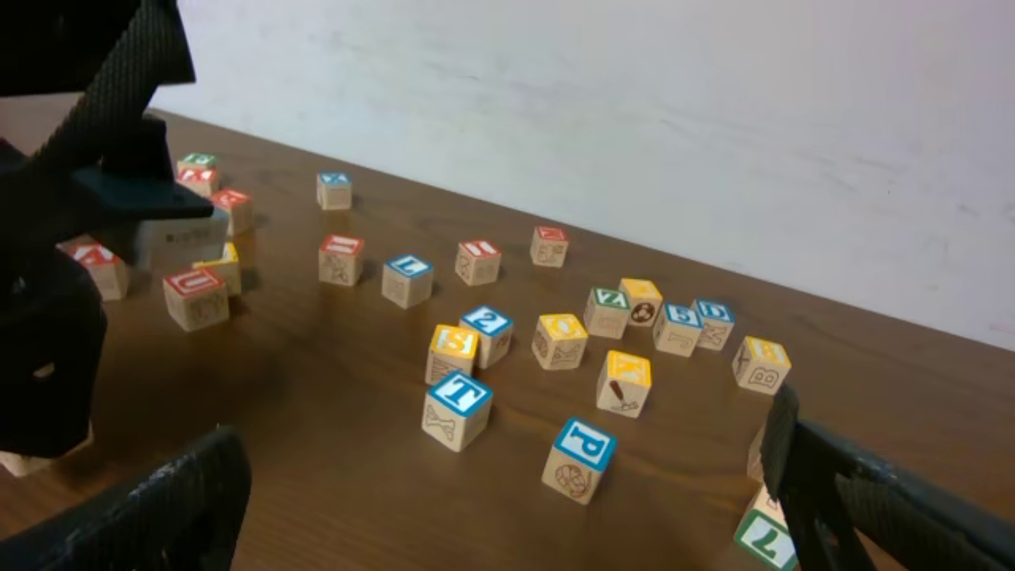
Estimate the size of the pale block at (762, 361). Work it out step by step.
Real span ≈ 4.1 cm
Edges: (755, 390), (768, 341)
Apparent span = sqrt((768 - 755)^2 + (390 - 341)^2) = 51 px
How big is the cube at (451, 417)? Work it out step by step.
Real span ≈ 4.1 cm
Edges: (439, 440), (473, 379)
Apparent span = sqrt((473 - 439)^2 + (440 - 379)^2) = 70 px
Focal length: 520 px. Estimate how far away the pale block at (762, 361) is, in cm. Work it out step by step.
Depth = focal length * real span / apparent span = 520 * 4.1 / 51 = 41.8 cm
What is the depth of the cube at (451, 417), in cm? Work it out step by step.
Depth = focal length * real span / apparent span = 520 * 4.1 / 70 = 30.5 cm
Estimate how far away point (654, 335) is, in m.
0.44
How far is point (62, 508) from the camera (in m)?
0.24
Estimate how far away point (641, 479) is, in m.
0.32
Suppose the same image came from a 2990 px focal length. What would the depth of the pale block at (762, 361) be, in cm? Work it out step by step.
Depth = focal length * real span / apparent span = 2990 * 4.1 / 51 = 240.4 cm
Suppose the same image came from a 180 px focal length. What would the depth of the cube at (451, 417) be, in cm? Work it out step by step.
Depth = focal length * real span / apparent span = 180 * 4.1 / 70 = 10.5 cm
